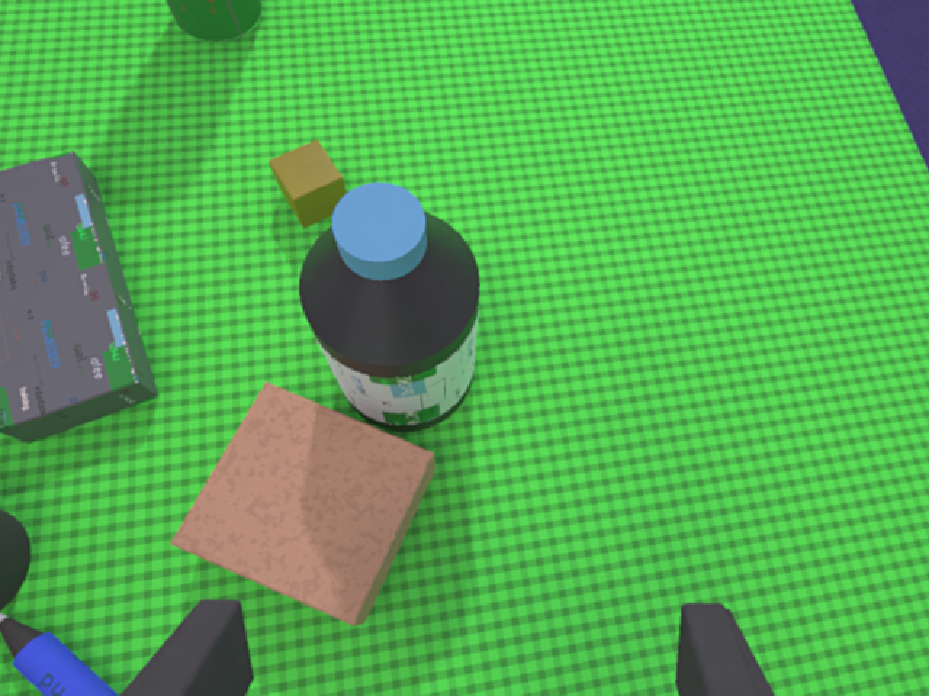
Which is closest to the gripper fingers — the bottle or the box at (50, 297)?
bottle
What distance lies between the cube at (308, 181) and the tips of the gripper (cm)? Just the number.
29.0
Tell me the sideways distance I'd have to cover to line up with the box at (308, 503). In cm, please.
8.4 left
